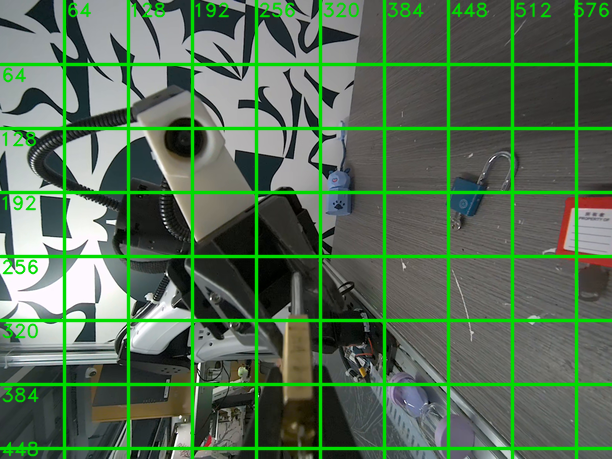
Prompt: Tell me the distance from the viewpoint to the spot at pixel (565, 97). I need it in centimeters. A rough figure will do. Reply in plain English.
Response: 23 cm, roughly.

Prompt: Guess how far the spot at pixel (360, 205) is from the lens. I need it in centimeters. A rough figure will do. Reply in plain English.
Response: Maybe 59 cm.

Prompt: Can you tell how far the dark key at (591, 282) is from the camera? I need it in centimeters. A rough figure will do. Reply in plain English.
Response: Depth: 19 cm.

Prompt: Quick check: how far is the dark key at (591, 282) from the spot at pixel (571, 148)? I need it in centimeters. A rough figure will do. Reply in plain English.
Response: ~10 cm

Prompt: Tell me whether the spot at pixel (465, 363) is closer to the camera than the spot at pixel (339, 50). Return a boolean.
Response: true

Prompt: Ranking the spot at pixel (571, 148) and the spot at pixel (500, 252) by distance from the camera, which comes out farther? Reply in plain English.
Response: The spot at pixel (500, 252) is more distant.

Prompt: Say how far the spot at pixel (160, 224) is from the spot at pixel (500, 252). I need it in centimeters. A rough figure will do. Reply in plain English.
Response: Best guess: 33 cm.

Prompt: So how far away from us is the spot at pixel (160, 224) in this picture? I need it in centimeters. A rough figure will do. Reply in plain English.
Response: 21 cm.

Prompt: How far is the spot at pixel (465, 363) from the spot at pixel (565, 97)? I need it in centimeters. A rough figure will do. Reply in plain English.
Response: Roughly 26 cm in a straight line.

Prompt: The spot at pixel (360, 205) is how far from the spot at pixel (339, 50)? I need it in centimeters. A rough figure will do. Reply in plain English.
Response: Roughly 43 cm in a straight line.

